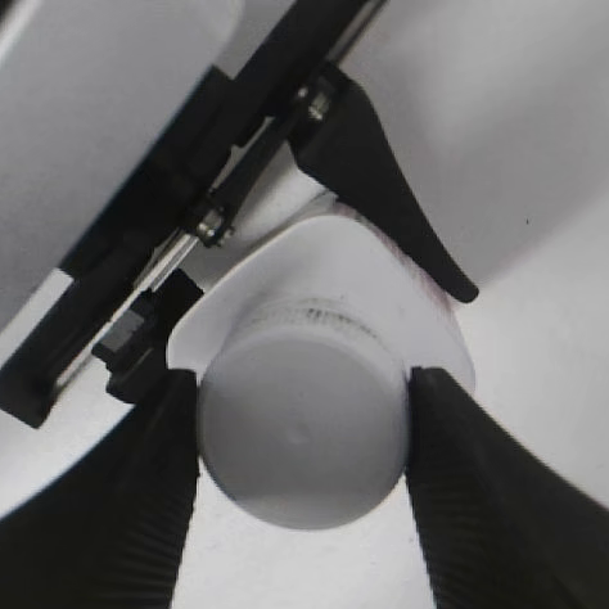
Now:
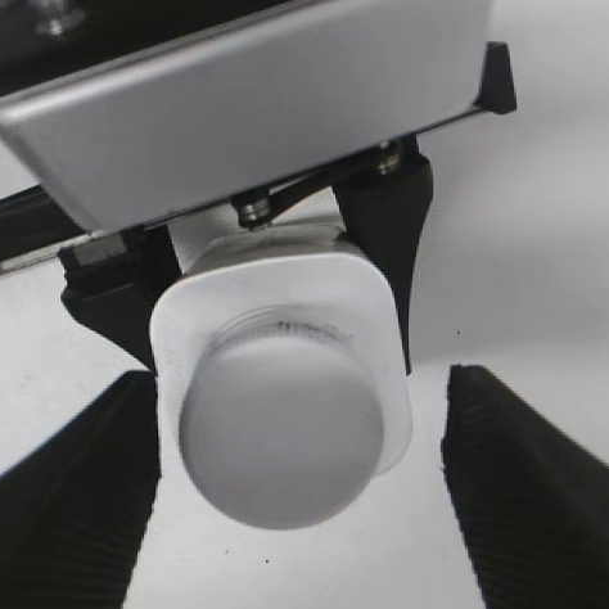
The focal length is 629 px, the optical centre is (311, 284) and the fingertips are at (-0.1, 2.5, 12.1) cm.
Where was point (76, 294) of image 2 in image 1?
[117, 378]
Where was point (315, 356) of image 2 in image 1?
[291, 342]
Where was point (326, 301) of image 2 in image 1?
[301, 276]
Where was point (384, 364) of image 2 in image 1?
[398, 308]
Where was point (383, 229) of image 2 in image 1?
[352, 171]
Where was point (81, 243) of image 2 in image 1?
[106, 333]
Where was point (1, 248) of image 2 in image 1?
[47, 369]
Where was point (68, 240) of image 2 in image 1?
[97, 335]
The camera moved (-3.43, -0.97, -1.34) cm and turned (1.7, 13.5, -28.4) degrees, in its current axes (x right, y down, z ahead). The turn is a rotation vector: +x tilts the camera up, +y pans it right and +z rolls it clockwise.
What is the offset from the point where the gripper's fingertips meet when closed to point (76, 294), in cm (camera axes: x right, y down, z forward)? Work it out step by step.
Same point in image 1: (117, 378)
Lens distortion: small
With the camera's turn undone = (117, 378) rotated by (-1.7, -13.5, 28.4) degrees = (-86, 253)
Disparity in x = -86 - 76 = -162 px
Pixels from centre = -86 - 311 = -397 px
Depth = (focal length * move right - pixels from centre * move ahead) / disparity = (629 * (-3.43) - (-397) * (-1.34)) / (-162) = (-2157.47 - 531.98) / (-162) = -2689.45 / (-162) = 16.6 cm
Right of the camera = (x - centre x) * depth / focal length = (76 - 311) * 16.6 / 629 = -6.2 cm
Down from the camera = (y - centre y) * depth / focal length = (294 - 284) * 16.6 / 629 = 0.3 cm
From the fingertips = (right, down, depth) - fingertips = (-6.2, 0.3, 16.6) - (-0.1, 2.5, 12.1) = (-6.1, -2.2, 4.5) cm
Would the fingertips close on that exact spot? no
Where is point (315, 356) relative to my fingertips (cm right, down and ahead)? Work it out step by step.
Same point in image 1: (291, 342)
Lens distortion: small
With the camera's turn undone = (291, 342) rotated by (-1.7, -13.5, 28.4) degrees = (113, 308)
Disparity in x = 113 - 315 = -202 px
Pixels from centre = 113 - 311 = -198 px
Depth = (focal length * move right - pixels from centre * move ahead) / disparity = (629 * (-3.43) - (-198) * (-1.34)) / (-202) = (-2157.47 - 265.32) / (-202) = -2422.79 / (-202) = 12.0 cm
Right of the camera = (x - centre x) * depth / focal length = (315 - 311) * 12.0 / 629 = 0.1 cm
Down from the camera = (y - centre y) * depth / focal length = (356 - 284) * 12.0 / 629 = 1.4 cm
From the fingertips = (right, down, depth) - fingertips = (0.1, 1.4, 12.0) - (-0.1, 2.5, 12.1) = (0.2, -1.1, -0.1) cm
Would the fingertips close on that exact spot? maybe
